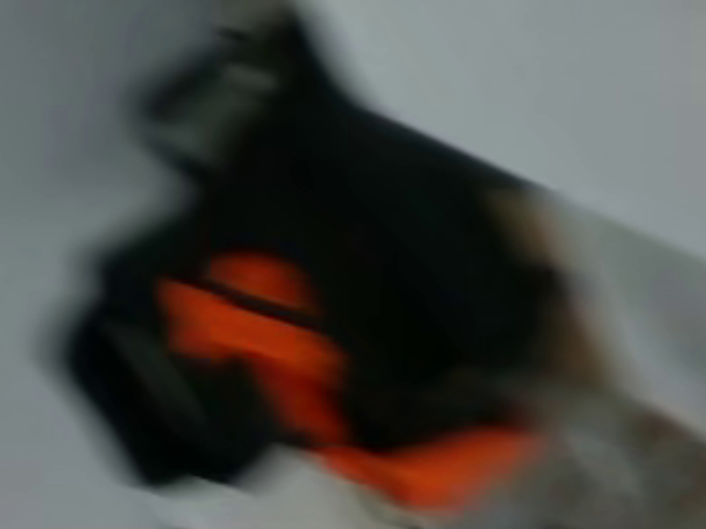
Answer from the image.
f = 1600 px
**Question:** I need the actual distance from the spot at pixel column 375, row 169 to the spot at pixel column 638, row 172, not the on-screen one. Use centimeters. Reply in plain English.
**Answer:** The distance of the spot at pixel column 375, row 169 from the spot at pixel column 638, row 172 is about 76.6 centimeters.

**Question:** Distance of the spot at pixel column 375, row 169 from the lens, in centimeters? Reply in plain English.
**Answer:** From where the picture was taken, the spot at pixel column 375, row 169 is about 135.8 centimeters away.

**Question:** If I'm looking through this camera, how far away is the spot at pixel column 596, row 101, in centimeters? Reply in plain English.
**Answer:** Relative to the camera, the spot at pixel column 596, row 101 sits at a depth of 59.4 centimeters.

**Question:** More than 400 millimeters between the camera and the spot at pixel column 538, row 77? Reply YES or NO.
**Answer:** YES

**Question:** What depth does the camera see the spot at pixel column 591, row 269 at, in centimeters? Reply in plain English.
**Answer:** The depth of the spot at pixel column 591, row 269 is 74.5 centimeters.

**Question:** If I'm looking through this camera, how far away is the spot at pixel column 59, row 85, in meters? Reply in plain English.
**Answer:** From the lens, the spot at pixel column 59, row 85 is about 2.654 meters away.

